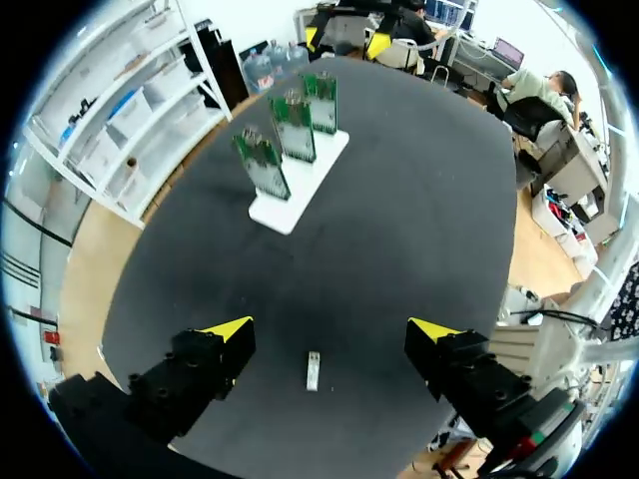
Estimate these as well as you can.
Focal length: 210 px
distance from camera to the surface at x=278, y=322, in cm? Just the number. 26.7
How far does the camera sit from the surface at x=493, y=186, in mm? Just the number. 335
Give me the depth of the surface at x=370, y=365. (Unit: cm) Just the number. 24.5
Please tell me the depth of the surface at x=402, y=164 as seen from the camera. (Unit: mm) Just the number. 350
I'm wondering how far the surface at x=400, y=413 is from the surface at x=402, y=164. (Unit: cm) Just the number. 41.4
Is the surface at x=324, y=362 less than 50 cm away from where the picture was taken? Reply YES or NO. YES
